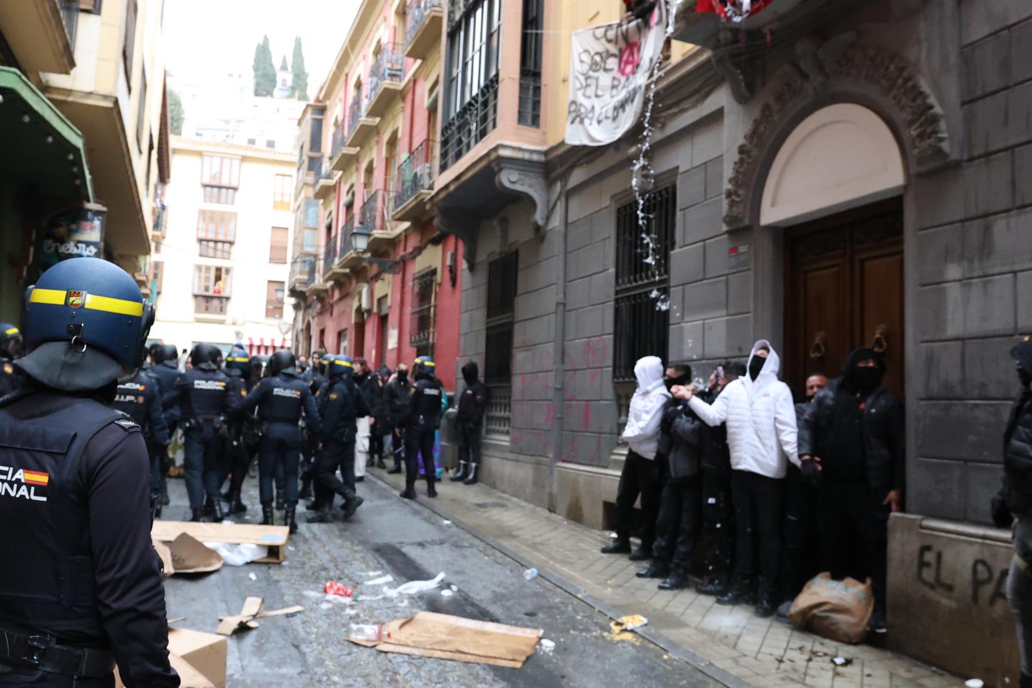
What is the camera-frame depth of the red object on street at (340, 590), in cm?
674.6
